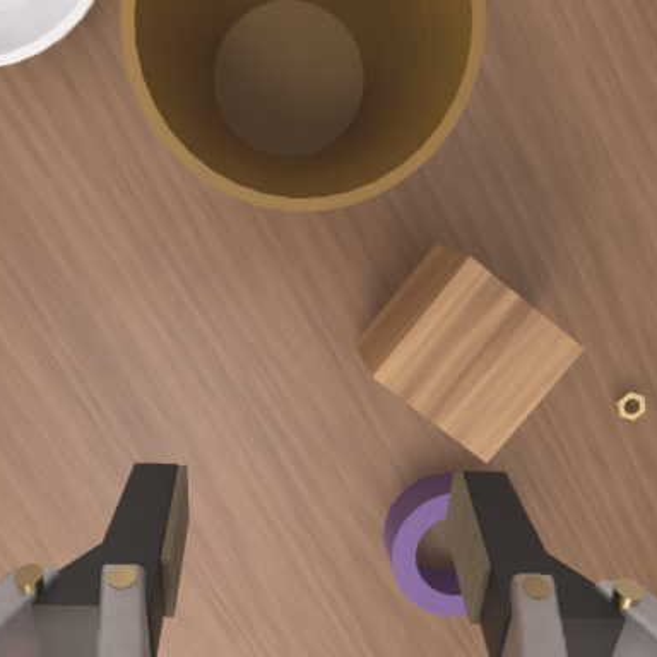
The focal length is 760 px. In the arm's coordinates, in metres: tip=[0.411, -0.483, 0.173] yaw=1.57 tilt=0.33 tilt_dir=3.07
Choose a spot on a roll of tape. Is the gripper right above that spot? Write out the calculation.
Roll of tape: pixel (404, 539)
Going straight down, the gripper lands at: (292, 354)
Offset right in the image ≈ 0.041 m
Offset up in the image ≈ -0.065 m
Image right, in the arm's axes = (cos(yaw), sin(yaw)) = (cos(1.57), sin(1.57)) = (0.001, 1.000)
Image up, in the arm's axes = (-sin(yaw), cos(yaw)) = (-1.000, 0.001)
Move = offset right × image right + offset up × image up = 0.041 × (0.001, 1.000) + (-0.065) × (-1.000, 0.001) = (0.065, 0.041) m
New position = tip + move = (0.411, -0.483) + (0.065, 0.041) = (0.476, -0.442) m
Length of the move = √(0.065² + 0.041²) = 0.077 m
Lined up (within 0.02 m)? 0.077 ≥ 0.02, so no
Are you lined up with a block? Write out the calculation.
Block: pixel (466, 351)
Going straight down, the gripper lands at: (292, 354)
Offset right in the image ≈ 0.051 m
Offset up in the image ≈ 0.012 m
Image right, in the arm's axes = (cos(yaw), sin(yaw)) = (cos(1.57), sin(1.57)) = (0.001, 1.000)
Image up, in the arm's axes = (-sin(yaw), cos(yaw)) = (-1.000, 0.001)
Move = offset right × image right + offset up × image up = 0.051 × (0.001, 1.000) + 0.012 × (-1.000, 0.001) = (-0.012, 0.051) m
New position = tip + move = (0.411, -0.483) + (-0.012, 0.051) = (0.399, -0.432) m
Length of the move = √((-0.012)² + 0.051²) = 0.052 m
Lined up (within 0.02 m)? 0.052 ≥ 0.02, so no
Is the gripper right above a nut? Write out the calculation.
Nut: pixel (633, 409)
Going straight down, the gripper lands at: (292, 354)
Offset right in the image ≈ 0.129 m
Offset up in the image ≈ -0.019 m
Image right, in the arm's axes = (cos(yaw), sin(yaw)) = (cos(1.57), sin(1.57)) = (0.001, 1.000)
Image up, in the arm's axes = (-sin(yaw), cos(yaw)) = (-1.000, 0.001)
Move = offset right × image right + offset up × image up = 0.129 × (0.001, 1.000) + (-0.019) × (-1.000, 0.001) = (0.019, 0.129) m
New position = tip + move = (0.411, -0.483) + (0.019, 0.129) = (0.430, -0.354) m
Length of the move = √(0.019² + 0.129²) = 0.130 m
Lined up (within 0.02 m)? 0.130 ≥ 0.02, so no
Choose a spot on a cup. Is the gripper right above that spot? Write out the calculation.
Cup: pixel (303, 89)
Going straight down, the gripper lands at: (292, 354)
Offset right in the image ≈ 0.001 m
Offset up in the image ≈ 0.093 m
Image right, in the arm's axes = (cos(yaw), sin(yaw)) = (cos(1.57), sin(1.57)) = (0.001, 1.000)
Image up, in the arm's axes = (-sin(yaw), cos(yaw)) = (-1.000, 0.001)
Move = offset right × image right + offset up × image up = 0.001 × (0.001, 1.000) + 0.093 × (-1.000, 0.001) = (-0.093, 0.001) m
New position = tip + move = (0.411, -0.483) + (-0.093, 0.001) = (0.318, -0.482) m
Length of the move = √((-0.093)² + 0.001²) = 0.093 m
Lined up (within 0.02 m)? 0.093 ≥ 0.02, so no
